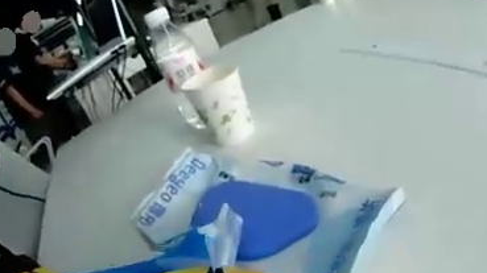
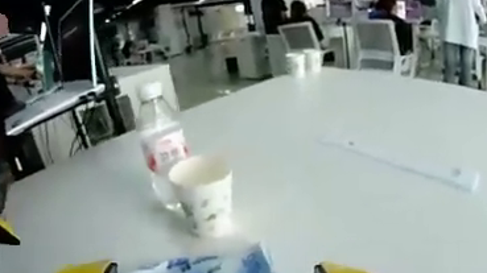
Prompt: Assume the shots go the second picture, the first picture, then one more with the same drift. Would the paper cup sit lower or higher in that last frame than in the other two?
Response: Higher.

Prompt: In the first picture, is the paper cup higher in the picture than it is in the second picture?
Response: Yes.

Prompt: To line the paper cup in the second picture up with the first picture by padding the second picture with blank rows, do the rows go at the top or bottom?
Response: Bottom.

